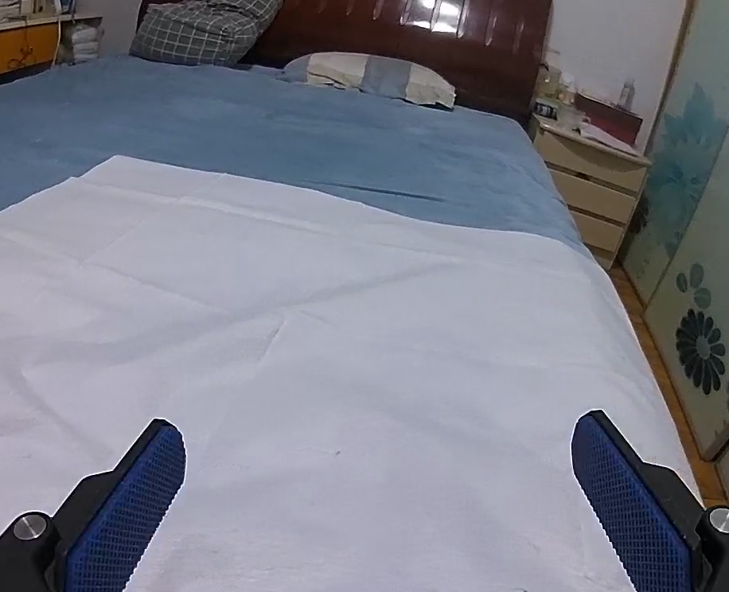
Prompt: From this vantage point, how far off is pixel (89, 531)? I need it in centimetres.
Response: roughly 6.5 centimetres

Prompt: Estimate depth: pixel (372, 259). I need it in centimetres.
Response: roughly 52.9 centimetres

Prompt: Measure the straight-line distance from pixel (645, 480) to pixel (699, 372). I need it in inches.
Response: roughly 57.5 inches

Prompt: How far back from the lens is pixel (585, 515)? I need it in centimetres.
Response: roughly 26.8 centimetres

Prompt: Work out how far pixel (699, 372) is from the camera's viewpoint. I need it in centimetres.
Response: roughly 117.4 centimetres

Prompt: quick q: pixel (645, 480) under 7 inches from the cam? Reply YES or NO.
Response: YES

